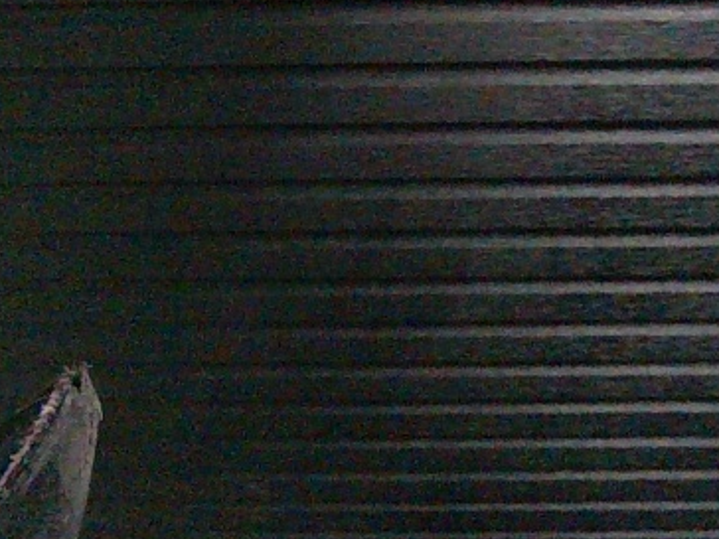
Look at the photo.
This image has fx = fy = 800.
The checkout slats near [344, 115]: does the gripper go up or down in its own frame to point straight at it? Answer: down
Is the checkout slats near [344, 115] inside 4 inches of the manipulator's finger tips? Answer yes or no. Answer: no
